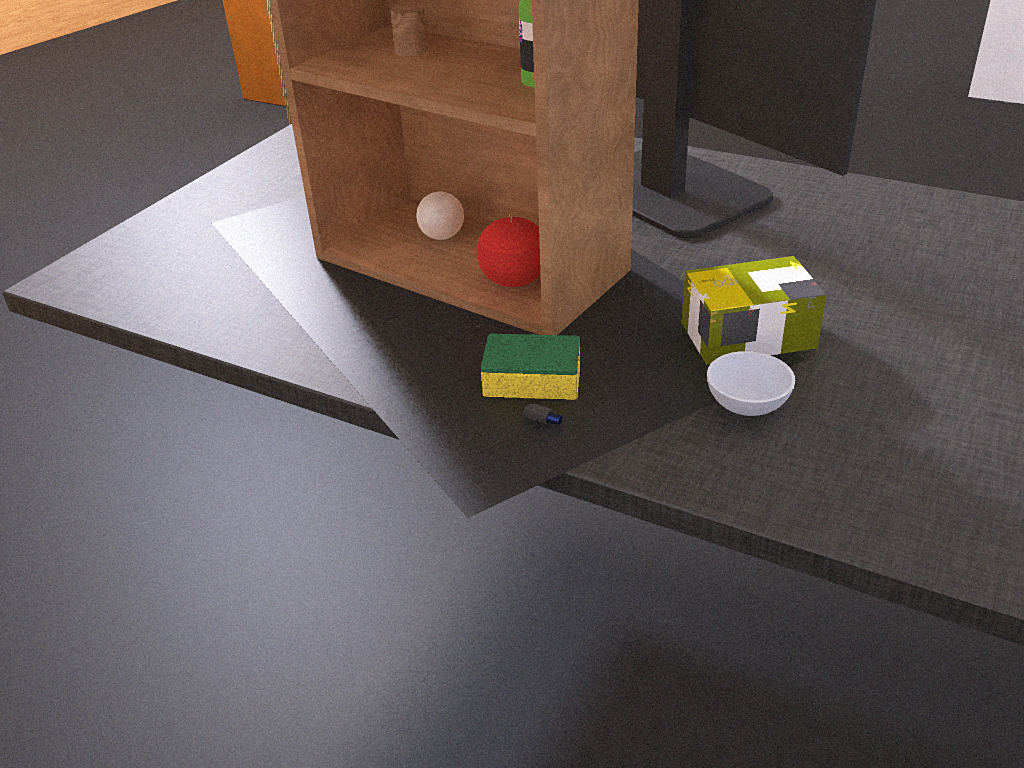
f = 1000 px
In reality, the ball at 440,215 is 54 millimeters wide.
The breadth of the box at 752,308 is about 96 millimeters.
Tip to tip, the sponge at 531,366 measures about 93 millimeters.
The distance from the plug at 542,414 to the ball at 440,215 is 347 millimeters.
A ruler laid along the box at 752,308 would read about 142 millimeters.
Seen from the camera, the plug at 542,414 lies at a depth of 932 millimeters.
Between the box at 752,308 and the ball at 440,215, the more distant from the lens is the ball.
